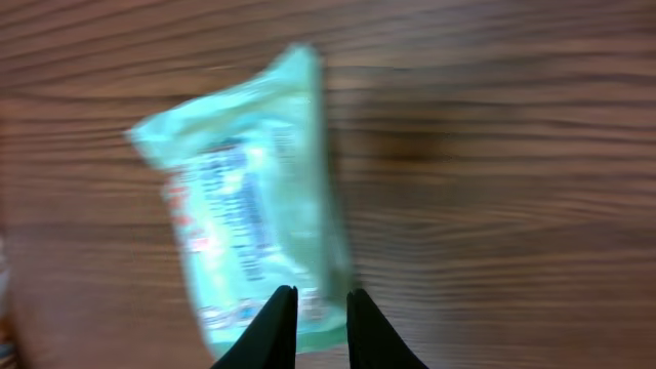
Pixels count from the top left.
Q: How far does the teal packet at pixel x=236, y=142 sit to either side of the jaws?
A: 0.037 metres to the left.
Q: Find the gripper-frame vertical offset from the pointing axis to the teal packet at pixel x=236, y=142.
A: 0.029 metres up.
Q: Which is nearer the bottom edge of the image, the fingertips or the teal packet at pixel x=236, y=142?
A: The fingertips.
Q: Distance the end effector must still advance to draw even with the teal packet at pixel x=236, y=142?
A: 0.059 metres.
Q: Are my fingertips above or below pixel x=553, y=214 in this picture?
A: Below.
